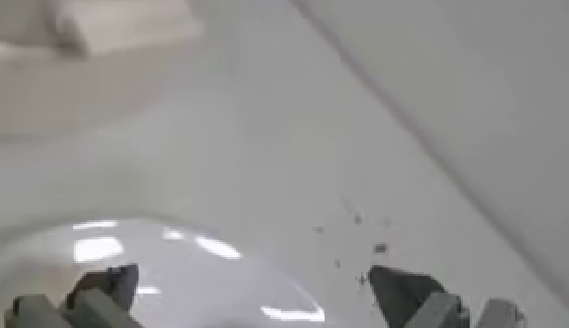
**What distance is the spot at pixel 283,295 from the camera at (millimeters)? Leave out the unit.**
401

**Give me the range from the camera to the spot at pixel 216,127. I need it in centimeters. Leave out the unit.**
47.7

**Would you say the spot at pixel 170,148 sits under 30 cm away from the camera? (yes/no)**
No.

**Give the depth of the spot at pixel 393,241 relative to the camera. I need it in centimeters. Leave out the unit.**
50.2

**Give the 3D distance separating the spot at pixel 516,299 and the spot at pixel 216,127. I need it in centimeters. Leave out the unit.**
28.9

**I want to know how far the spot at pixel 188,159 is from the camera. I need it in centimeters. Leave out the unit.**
44.6

